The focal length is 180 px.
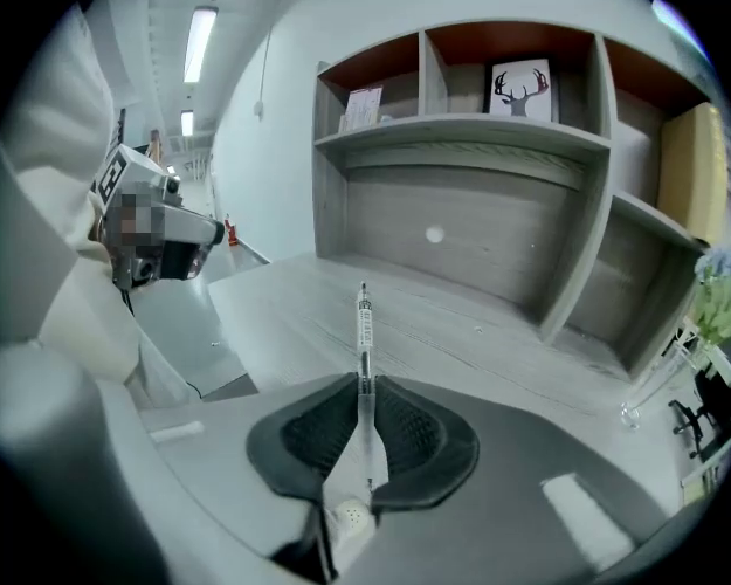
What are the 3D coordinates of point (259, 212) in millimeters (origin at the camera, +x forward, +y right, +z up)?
(1299, -910, 679)

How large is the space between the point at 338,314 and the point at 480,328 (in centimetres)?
25.2

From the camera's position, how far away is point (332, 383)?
0.10 meters

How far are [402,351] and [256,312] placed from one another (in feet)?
0.85

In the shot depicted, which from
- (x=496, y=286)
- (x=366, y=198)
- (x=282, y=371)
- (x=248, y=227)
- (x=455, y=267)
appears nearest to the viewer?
(x=282, y=371)

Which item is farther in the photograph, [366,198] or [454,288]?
[366,198]

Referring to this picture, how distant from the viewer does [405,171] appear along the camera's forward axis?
1.318 feet

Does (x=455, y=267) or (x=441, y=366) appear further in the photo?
(x=455, y=267)

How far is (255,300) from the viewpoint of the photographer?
0.33 metres

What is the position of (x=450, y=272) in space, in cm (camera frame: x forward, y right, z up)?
(43.4, 22.4, 5.3)

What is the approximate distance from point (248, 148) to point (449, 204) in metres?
1.79

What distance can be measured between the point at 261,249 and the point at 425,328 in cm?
173.4

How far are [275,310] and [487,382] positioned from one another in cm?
34.9

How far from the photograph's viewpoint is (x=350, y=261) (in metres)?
0.53

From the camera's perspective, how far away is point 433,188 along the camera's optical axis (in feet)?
1.25

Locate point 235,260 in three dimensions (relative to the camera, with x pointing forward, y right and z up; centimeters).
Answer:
(188.9, -160.8, 39.1)

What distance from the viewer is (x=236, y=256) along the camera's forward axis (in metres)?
1.96

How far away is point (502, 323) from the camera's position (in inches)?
11.22

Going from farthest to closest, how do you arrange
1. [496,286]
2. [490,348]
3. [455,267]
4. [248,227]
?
[248,227], [455,267], [496,286], [490,348]

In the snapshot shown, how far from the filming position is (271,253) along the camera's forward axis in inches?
53.25

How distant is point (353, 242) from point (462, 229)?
0.36 m

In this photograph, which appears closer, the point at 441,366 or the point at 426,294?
the point at 441,366

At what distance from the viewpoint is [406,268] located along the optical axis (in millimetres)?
498
